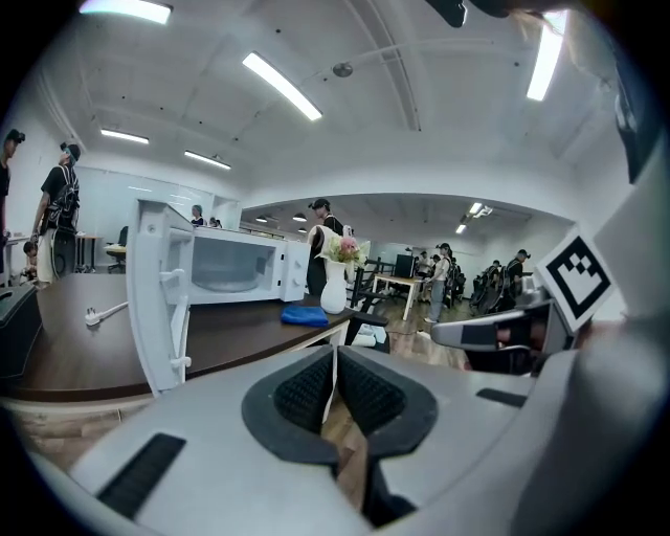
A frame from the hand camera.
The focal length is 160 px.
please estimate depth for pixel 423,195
Around 85 in
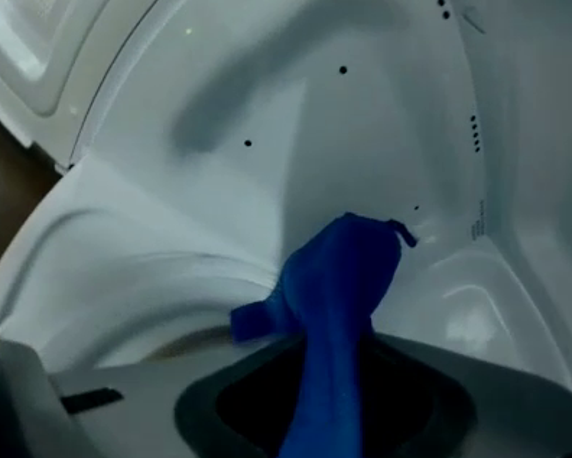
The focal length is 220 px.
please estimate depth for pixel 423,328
Around 7 in
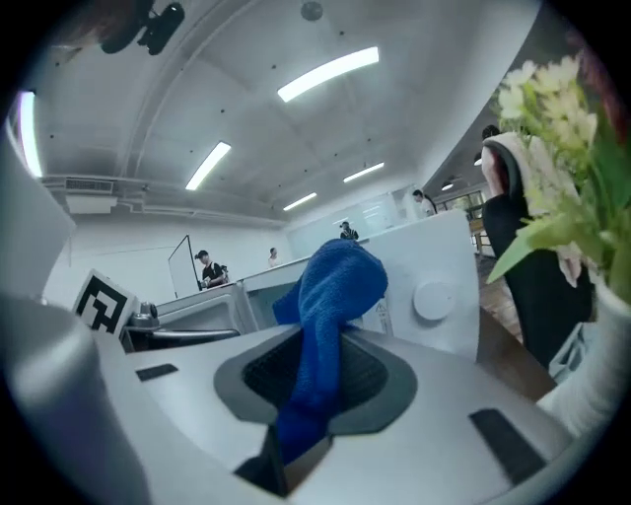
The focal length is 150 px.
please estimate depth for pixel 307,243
Around 213 in
